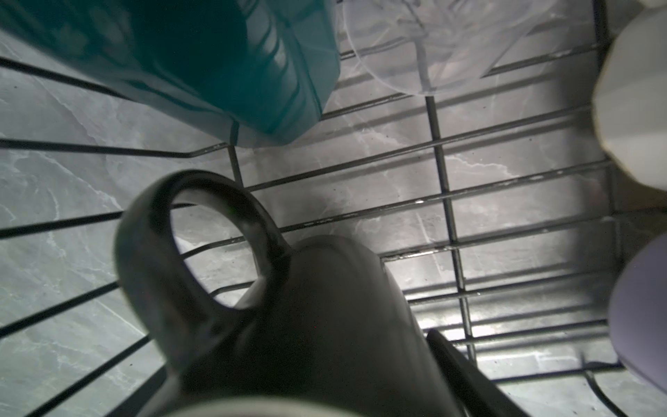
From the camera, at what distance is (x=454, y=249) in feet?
0.472

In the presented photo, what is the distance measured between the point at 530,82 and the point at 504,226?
0.077 meters

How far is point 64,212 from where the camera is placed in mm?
170

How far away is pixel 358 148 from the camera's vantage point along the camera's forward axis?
14.2 cm

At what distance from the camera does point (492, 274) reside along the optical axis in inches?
5.67

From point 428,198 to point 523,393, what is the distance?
0.444 feet

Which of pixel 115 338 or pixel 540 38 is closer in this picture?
pixel 540 38

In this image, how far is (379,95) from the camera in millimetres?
138

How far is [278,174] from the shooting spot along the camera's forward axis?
14.9 cm

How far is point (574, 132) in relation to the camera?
0.130 metres

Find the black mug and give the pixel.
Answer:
(325, 325)

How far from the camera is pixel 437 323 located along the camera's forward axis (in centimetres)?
15.0

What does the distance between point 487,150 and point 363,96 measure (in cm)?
7.8

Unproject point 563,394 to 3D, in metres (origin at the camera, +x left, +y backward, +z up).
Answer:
(-0.155, -0.148, -0.109)

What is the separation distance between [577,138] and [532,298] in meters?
0.091

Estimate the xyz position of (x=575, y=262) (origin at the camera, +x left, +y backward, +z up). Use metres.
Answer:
(-0.153, -0.139, -0.029)

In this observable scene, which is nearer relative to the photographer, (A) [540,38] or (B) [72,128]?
(A) [540,38]
